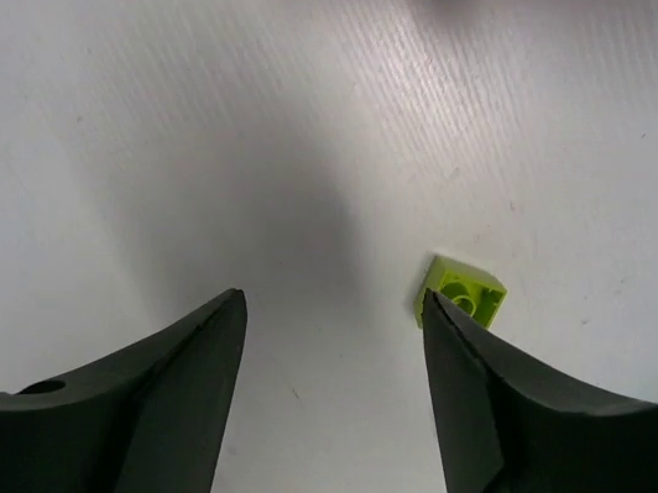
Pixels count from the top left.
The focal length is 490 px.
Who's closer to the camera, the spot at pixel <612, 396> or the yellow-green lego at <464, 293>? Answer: The closer one is the spot at pixel <612, 396>.
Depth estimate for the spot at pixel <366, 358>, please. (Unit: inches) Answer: The camera is 10.1 in from the spot at pixel <366, 358>.
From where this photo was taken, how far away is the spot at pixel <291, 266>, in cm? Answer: Approximately 24.1 cm.
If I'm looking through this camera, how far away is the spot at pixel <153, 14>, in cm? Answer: The camera is 20.7 cm from the spot at pixel <153, 14>.
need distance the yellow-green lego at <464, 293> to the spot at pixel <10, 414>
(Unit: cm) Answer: approx 19.7 cm
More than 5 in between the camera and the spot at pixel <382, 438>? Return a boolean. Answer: true
